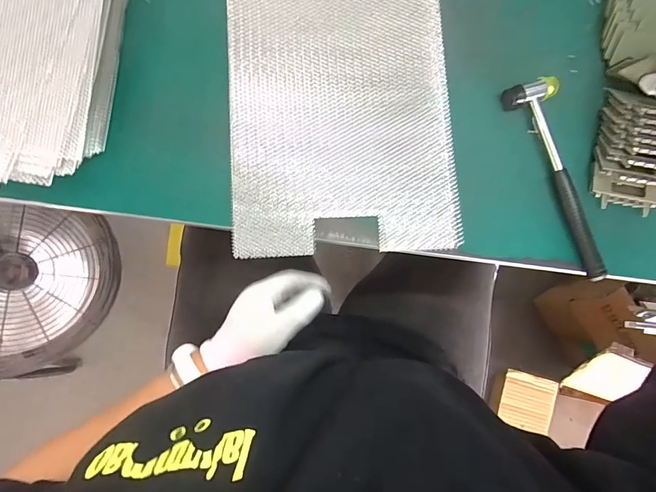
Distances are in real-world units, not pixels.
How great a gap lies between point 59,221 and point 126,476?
0.859 metres

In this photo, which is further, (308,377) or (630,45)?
(630,45)

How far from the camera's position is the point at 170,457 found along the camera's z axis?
0.788 ft

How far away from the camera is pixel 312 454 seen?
254 mm

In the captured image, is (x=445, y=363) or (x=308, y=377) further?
(x=445, y=363)

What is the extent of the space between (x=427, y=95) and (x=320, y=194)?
17.2 centimetres

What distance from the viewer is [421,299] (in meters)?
0.586

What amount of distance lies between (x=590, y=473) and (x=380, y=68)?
434 mm

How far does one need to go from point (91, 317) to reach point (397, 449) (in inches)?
38.77

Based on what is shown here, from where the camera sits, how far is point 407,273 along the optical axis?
0.593m

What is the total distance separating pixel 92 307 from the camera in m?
1.003

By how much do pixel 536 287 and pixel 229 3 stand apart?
3.869 ft

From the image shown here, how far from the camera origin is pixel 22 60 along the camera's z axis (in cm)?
39.4

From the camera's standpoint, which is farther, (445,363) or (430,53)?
(445,363)

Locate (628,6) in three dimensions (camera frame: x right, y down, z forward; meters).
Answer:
(0.358, -0.284, 0.470)

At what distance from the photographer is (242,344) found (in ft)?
1.303

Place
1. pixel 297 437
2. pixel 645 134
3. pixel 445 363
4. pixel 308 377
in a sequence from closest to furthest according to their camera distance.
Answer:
pixel 297 437
pixel 308 377
pixel 645 134
pixel 445 363

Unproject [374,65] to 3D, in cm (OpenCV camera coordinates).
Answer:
(5.5, -21.2, 47.2)

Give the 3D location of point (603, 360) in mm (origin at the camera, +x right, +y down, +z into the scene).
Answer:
(520, 215, 723)

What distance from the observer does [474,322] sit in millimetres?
618

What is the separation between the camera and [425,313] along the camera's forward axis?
581mm

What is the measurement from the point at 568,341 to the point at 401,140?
988mm

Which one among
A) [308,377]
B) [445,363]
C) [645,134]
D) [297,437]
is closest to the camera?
[297,437]
